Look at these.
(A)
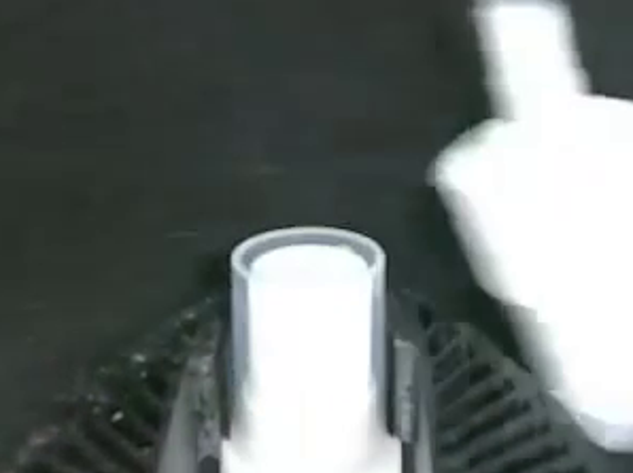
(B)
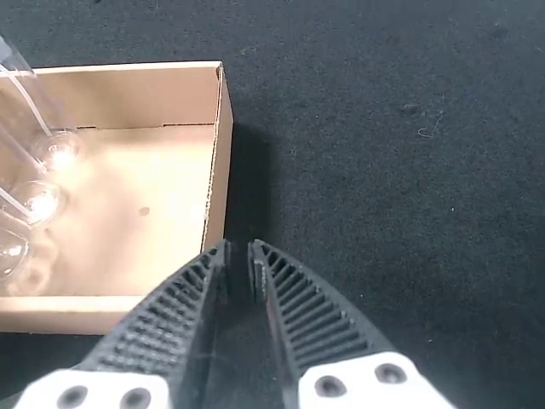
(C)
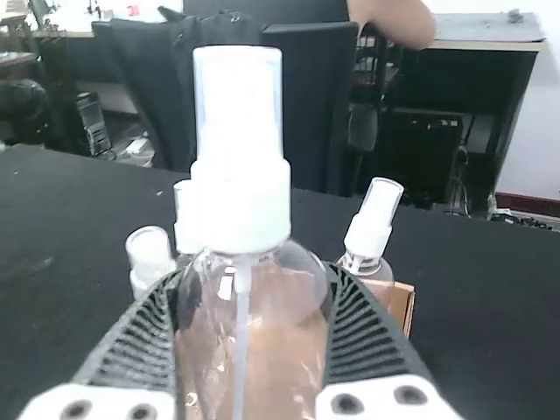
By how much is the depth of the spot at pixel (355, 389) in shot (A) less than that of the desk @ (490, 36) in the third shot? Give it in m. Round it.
0.89 metres
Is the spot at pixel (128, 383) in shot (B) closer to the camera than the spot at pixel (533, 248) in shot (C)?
yes
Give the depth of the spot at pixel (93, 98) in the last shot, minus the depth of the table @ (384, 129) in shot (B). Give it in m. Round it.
1.15 metres
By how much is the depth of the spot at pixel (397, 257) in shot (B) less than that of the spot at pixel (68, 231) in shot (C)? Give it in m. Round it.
0.22 metres
